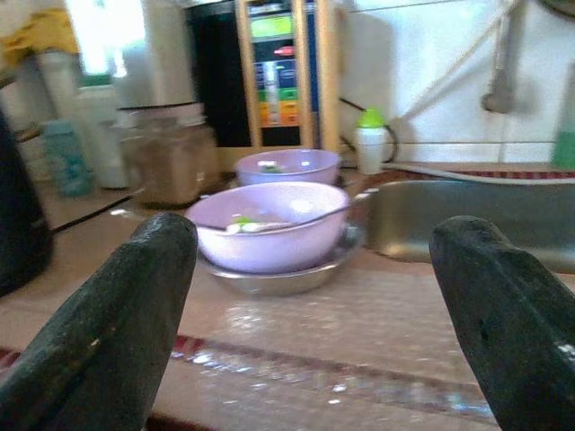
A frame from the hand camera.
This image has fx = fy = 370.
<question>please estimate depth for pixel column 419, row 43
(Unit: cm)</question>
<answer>Looks like 63.4 cm.</answer>
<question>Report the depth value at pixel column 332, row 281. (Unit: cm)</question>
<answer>Around 32.3 cm.</answer>
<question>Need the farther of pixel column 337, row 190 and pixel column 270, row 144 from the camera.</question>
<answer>I think pixel column 270, row 144.</answer>
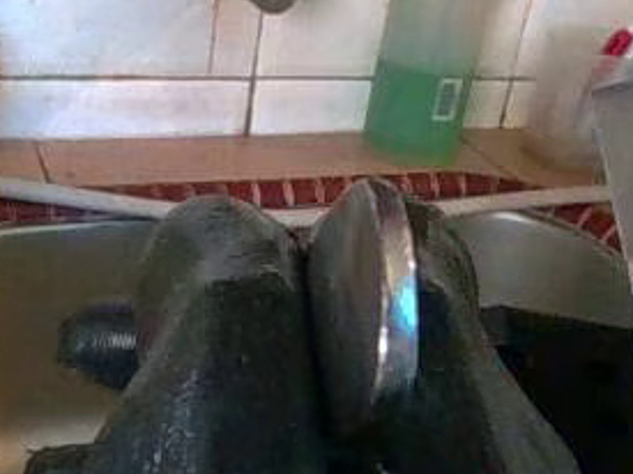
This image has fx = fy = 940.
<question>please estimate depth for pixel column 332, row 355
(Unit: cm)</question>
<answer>Looks like 7.1 cm.</answer>
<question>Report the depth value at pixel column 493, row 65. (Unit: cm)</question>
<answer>Around 63.8 cm.</answer>
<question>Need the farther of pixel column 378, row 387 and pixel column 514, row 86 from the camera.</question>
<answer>I think pixel column 514, row 86.</answer>
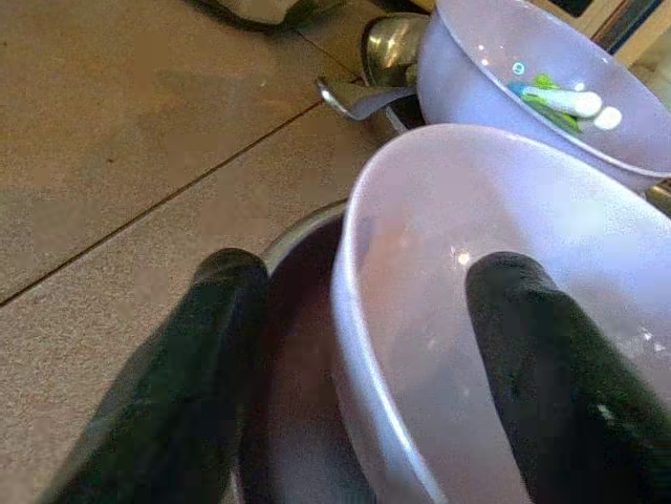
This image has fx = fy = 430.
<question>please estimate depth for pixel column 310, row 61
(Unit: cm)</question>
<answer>Looks like 24.7 cm.</answer>
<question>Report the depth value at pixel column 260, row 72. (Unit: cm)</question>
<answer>Around 22.4 cm.</answer>
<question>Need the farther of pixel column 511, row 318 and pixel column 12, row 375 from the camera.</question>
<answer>I think pixel column 12, row 375.</answer>
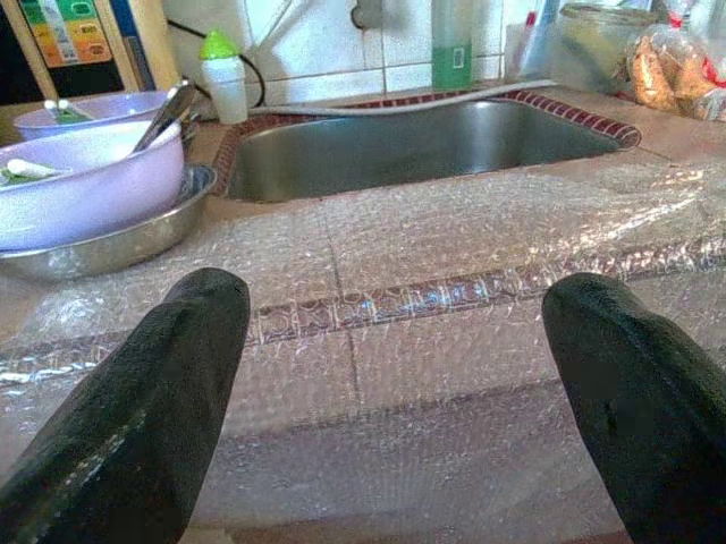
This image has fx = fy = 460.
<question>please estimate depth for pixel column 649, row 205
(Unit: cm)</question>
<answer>Looks like 29.3 cm.</answer>
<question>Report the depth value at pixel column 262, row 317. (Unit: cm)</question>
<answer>Around 23.4 cm.</answer>
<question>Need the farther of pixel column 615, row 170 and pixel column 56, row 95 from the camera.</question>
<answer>I think pixel column 56, row 95.</answer>
